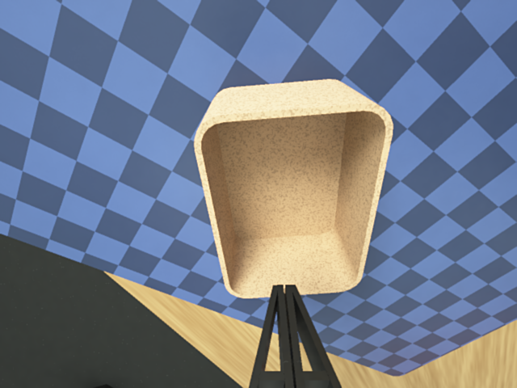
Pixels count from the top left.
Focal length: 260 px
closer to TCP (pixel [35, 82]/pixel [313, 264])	pixel [313, 264]
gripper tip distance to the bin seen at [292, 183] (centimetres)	9.0
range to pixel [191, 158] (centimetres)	16.6
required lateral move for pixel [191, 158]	left
